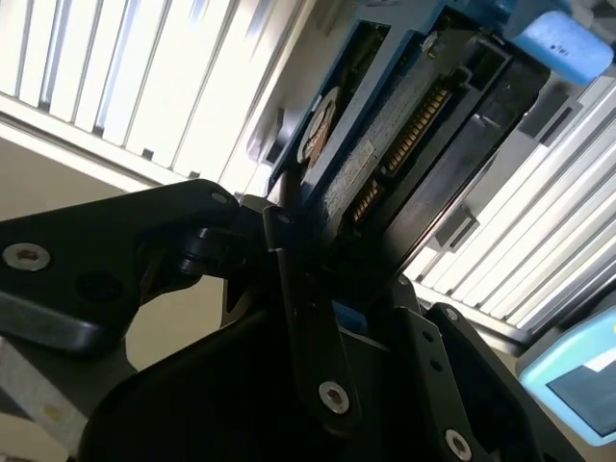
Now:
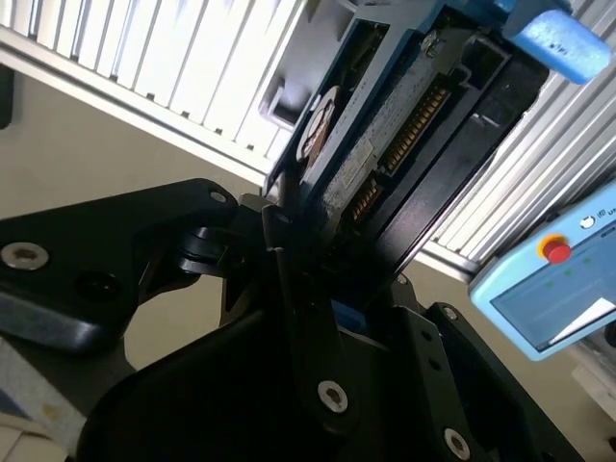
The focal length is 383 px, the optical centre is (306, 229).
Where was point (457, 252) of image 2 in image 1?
[503, 320]
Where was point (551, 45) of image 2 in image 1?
moved
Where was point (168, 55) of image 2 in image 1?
[121, 78]
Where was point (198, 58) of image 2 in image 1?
[162, 82]
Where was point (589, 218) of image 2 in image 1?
out of view
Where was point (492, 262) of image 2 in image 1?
[550, 336]
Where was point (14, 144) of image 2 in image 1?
out of view
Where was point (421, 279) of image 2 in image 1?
hidden
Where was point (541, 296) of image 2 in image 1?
[611, 378]
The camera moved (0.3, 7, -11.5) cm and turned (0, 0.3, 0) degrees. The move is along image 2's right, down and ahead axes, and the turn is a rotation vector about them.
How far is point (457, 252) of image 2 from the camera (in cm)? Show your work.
Match in image 1: (503, 320)
Lens distortion: small
With the camera's turn undone = (503, 320) rotated by (0, -0.3, 0) degrees = (500, 320)
Disparity in y = 320 - 252 = 68 px
Pixels from centre = 320 - 229 = 91 px
Depth = (focal length * move down - pixels from centre * move ahead) / disparity = (383 * 7 - 91 * (-11.5)) / 68 = (2681 - (-1046.5)) / 68 = 3727.5 / 68 = 54.8 cm
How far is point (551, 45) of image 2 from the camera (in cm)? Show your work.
Match in image 1: it moved, so can't triangulate
Estimated depth: about 8.0 cm
